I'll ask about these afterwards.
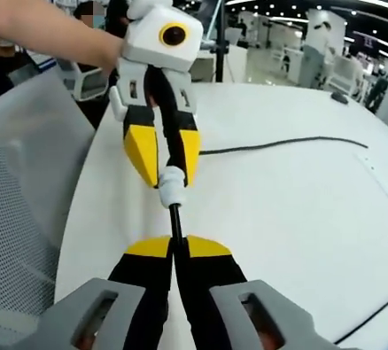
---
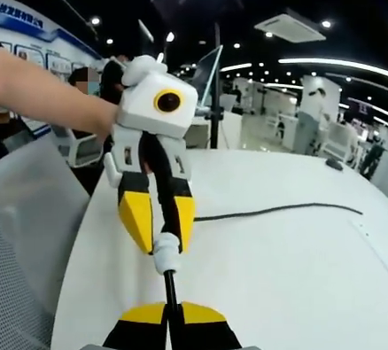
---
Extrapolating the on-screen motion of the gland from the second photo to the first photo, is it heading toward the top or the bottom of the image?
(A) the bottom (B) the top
(B) the top
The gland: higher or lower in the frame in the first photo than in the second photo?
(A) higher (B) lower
(A) higher
